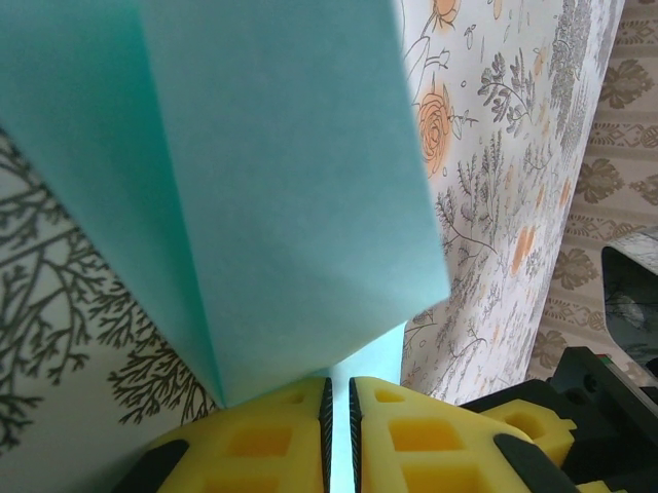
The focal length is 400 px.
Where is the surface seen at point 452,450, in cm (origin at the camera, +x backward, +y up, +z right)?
(-6.4, -3.3, 1.9)

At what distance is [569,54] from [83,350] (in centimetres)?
34.5

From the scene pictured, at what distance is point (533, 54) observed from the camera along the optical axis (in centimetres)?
20.2

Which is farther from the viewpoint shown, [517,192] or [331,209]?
[517,192]

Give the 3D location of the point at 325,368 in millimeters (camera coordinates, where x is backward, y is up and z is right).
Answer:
(-90, -27, -2)

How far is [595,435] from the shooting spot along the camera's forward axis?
12.6cm

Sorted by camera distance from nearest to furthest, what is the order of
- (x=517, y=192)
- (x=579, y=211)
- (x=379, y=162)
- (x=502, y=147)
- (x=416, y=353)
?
1. (x=379, y=162)
2. (x=416, y=353)
3. (x=502, y=147)
4. (x=517, y=192)
5. (x=579, y=211)

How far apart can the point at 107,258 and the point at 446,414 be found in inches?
2.35

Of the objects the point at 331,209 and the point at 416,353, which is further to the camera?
the point at 416,353

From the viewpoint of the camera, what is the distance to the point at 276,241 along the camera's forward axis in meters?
0.070

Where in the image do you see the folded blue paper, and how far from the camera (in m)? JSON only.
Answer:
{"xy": [278, 185], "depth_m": 0.068}

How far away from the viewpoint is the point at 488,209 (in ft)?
0.662

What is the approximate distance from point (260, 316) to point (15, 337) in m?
0.036

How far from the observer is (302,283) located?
7.6 cm

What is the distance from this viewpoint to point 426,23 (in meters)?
0.104

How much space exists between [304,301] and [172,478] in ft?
0.117

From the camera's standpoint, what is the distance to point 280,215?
69 millimetres

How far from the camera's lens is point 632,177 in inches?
22.56
